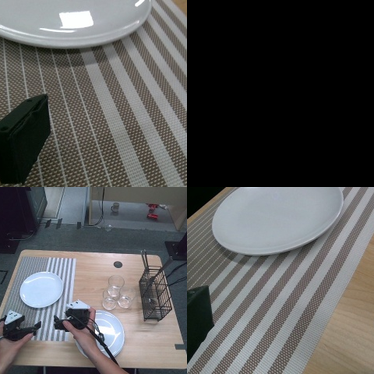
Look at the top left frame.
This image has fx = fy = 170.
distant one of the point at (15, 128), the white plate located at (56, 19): white plate located at (56, 19)
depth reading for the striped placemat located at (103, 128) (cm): 12.1
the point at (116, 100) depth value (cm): 13.5
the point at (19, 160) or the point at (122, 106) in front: point at (19, 160)
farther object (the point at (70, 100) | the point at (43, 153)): point at (70, 100)
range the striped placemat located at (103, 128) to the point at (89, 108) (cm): 1.8
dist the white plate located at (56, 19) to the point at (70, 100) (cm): 9.1
